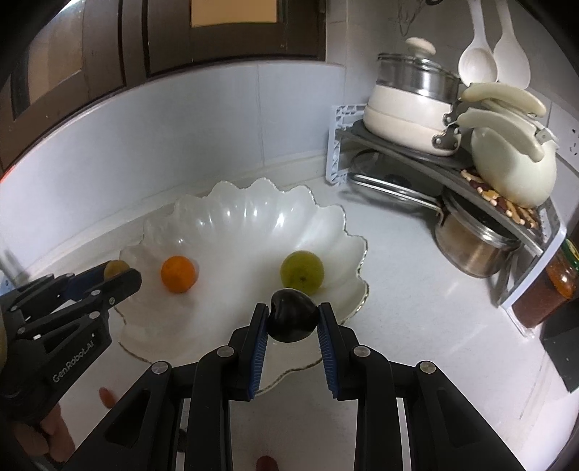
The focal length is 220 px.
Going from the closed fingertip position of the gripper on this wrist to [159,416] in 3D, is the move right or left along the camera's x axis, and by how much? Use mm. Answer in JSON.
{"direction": "left", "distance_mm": 38}

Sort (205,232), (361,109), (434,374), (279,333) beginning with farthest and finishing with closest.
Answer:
(361,109) > (205,232) > (279,333) > (434,374)

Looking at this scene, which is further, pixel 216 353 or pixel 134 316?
pixel 134 316

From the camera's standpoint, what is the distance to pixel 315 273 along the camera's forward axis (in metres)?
0.23

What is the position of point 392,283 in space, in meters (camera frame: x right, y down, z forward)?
(0.131, 0.045, 0.270)

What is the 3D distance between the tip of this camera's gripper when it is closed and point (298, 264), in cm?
10.2

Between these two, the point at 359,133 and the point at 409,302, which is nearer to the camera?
the point at 409,302

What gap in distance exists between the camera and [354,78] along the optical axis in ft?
1.15

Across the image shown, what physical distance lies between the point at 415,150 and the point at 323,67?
0.23 m

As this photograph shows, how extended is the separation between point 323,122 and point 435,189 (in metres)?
0.26

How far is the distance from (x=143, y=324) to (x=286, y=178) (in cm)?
35.3

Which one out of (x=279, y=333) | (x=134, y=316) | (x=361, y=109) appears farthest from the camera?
(x=361, y=109)

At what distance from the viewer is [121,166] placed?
0.25 metres

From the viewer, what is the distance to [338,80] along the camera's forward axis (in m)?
0.34

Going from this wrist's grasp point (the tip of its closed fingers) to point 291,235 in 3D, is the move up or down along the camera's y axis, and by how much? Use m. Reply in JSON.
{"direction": "up", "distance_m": 0.055}

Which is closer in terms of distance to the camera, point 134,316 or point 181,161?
point 134,316

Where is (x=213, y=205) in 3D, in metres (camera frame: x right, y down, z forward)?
(-0.115, -0.063, 0.306)

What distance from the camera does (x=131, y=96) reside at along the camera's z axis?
0.20 meters

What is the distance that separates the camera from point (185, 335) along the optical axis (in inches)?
8.32

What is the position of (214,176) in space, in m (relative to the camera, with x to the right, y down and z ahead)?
(-0.138, -0.127, 0.361)

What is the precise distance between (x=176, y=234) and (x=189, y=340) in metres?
0.15

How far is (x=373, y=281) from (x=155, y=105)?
396 millimetres

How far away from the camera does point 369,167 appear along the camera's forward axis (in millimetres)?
443

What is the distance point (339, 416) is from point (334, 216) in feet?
0.73

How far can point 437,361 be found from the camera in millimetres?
190

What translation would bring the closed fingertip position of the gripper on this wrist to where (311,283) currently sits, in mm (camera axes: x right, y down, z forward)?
(18, -1, 100)

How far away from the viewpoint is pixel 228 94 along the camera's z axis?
0.912 feet
